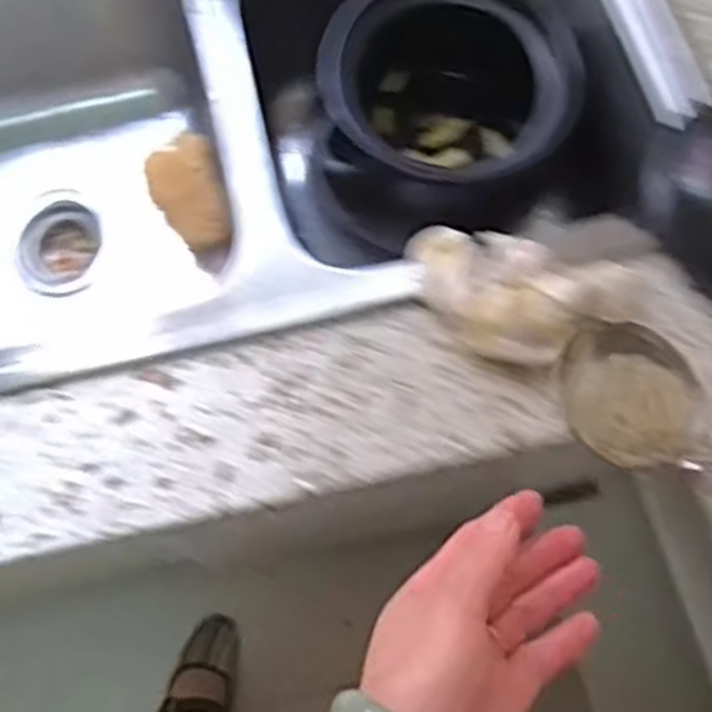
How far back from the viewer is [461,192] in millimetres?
752

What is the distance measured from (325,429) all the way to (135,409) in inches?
4.99

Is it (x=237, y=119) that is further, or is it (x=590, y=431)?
(x=237, y=119)

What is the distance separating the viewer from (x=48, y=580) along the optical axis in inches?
51.88

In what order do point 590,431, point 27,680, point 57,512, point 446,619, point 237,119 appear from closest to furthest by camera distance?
point 446,619 → point 590,431 → point 57,512 → point 237,119 → point 27,680

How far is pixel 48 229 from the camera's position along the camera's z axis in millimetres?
860

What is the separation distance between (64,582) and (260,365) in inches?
34.27

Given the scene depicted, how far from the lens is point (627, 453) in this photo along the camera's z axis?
1.371 feet

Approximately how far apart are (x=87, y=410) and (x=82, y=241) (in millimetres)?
341

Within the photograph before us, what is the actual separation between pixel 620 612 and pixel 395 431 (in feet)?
2.282

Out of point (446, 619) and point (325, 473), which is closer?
point (446, 619)

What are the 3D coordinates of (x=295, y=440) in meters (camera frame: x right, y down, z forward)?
(-0.041, 0.053, 0.589)

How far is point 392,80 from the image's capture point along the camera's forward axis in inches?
33.80

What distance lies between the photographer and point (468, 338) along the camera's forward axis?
0.583 meters

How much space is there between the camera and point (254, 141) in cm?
66.0

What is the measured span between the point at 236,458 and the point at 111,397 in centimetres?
9.3

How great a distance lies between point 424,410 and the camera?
0.601 meters

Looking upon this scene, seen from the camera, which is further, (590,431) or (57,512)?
(57,512)

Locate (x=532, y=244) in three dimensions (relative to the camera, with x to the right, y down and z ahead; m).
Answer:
(0.119, -0.078, 0.628)

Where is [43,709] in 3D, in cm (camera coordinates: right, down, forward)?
(-45.0, 50.1, 129.7)

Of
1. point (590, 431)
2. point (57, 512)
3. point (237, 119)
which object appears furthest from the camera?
point (237, 119)

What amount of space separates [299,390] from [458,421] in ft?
0.343
